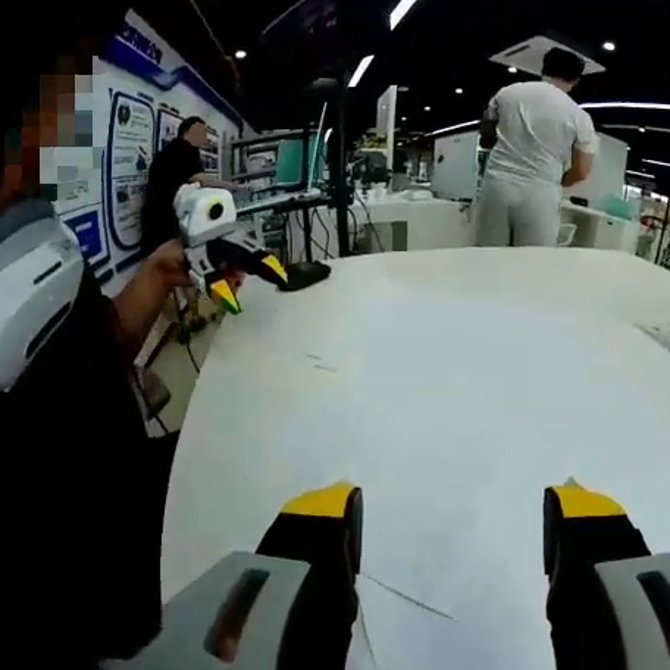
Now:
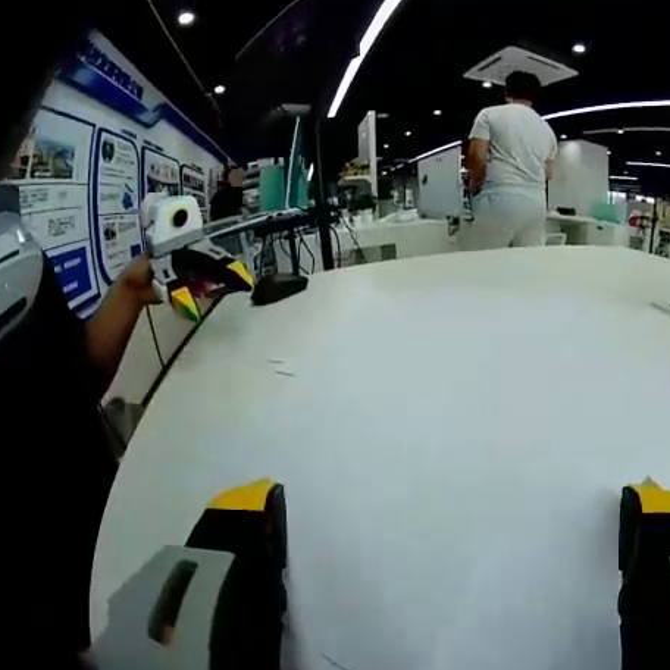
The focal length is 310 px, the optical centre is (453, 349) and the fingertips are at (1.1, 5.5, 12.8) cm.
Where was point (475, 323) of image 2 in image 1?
[483, 333]
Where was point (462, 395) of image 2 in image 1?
[469, 400]
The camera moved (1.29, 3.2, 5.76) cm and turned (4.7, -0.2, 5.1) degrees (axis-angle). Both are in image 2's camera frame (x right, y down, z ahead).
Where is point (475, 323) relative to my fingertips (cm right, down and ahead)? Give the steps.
Match in image 1: (483, 333)
Lens distortion: small
Without the rotation = (483, 333) rotated by (-4.7, 0.2, -5.1) degrees = (484, 356)
Parallax in y = 356 − 323 = 33 px
Pixels from centre = 356 − 349 = 7 px
Depth = (focal length × move down − pixels from centre × move ahead) ÷ parallax = (310 × 3.2 − 7 × 5.76) ÷ 33 = (992 − 40.32) ÷ 33 = 951.68 ÷ 33 = 28.8 cm
Right of the camera = (x − centre x) × depth ÷ focal length = (475 − 453) × 28.8 ÷ 310 = 2.0 cm
Down from the camera = (y − centre y) × depth ÷ focal length = (323 − 349) × 28.8 ÷ 310 = -2.4 cm
Offset = (right, down, depth) − fingertips = (2.0, -2.4, 28.8) − (1.1, 5.5, 12.8) = (0.9, -7.9, 16.0) cm
Between the fingers? no
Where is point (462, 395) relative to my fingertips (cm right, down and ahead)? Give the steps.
Match in image 1: (469, 400)
Lens distortion: small
Without the rotation = (469, 400) rotated by (-4.7, 0.2, -5.1) degrees = (476, 425)
Parallax in y = 425 − 395 = 30 px
Pixels from centre = 425 − 349 = 76 px
Depth = (focal length × move down − pixels from centre × move ahead) ÷ parallax = (310 × 3.2 − 76 × 5.76) ÷ 30 = (992 − 437.76) ÷ 30 = 554.24 ÷ 30 = 18.5 cm
Right of the camera = (x − centre x) × depth ÷ focal length = (462 − 453) × 18.5 ÷ 310 = 0.5 cm
Down from the camera = (y − centre y) × depth ÷ focal length = (395 − 349) × 18.5 ÷ 310 = 2.7 cm
Offset = (right, down, depth) − fingertips = (0.5, 2.7, 18.5) − (1.1, 5.5, 12.8) = (-0.6, -2.8, 5.7) cm
Between the fingers? no
